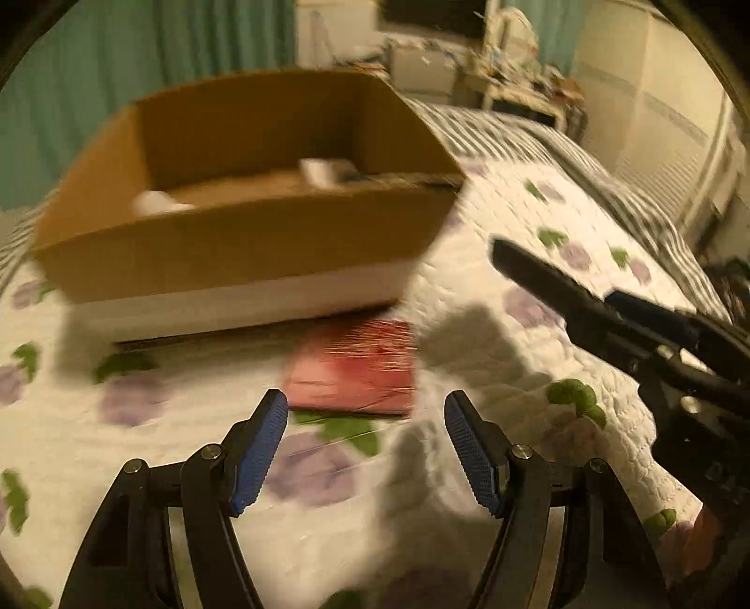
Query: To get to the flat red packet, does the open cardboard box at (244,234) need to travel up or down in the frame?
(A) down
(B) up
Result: A
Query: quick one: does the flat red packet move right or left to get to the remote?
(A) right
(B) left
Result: A
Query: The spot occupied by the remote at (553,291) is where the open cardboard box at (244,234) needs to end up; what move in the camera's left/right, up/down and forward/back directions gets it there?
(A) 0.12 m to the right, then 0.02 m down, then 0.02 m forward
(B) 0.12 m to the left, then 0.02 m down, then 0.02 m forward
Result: A
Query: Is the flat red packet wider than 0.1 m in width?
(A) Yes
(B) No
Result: B
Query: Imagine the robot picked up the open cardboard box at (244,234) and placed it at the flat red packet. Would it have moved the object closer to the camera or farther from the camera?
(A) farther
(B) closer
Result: A
